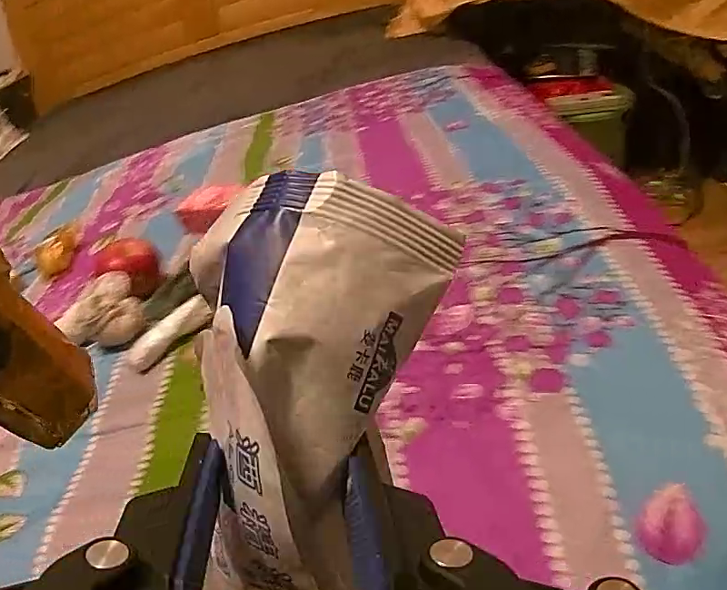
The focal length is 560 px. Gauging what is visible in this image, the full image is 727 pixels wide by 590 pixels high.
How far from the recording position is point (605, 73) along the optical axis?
4.277ft

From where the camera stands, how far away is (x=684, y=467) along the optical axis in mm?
272

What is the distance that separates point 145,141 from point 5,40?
51.67 inches

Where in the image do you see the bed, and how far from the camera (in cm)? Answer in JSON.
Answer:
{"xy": [597, 322], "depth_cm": 38.2}

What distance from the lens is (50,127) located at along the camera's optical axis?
1577mm

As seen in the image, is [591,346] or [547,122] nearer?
[591,346]

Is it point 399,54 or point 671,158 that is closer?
point 399,54

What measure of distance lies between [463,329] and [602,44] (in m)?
1.271

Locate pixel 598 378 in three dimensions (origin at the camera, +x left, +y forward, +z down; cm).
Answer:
(-15.5, 34.1, 5.3)

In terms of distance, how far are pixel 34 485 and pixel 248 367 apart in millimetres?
374

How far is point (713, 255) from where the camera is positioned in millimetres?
1193

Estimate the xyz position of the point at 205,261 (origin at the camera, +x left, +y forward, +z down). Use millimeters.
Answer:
(34, 116, -7)

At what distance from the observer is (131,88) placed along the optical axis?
5.400 ft

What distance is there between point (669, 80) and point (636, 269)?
1185mm

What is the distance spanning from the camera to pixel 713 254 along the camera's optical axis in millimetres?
1198

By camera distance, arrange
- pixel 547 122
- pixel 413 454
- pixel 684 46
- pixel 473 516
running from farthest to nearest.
pixel 684 46, pixel 547 122, pixel 413 454, pixel 473 516

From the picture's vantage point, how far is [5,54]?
1761 mm

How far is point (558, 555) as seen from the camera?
255 mm
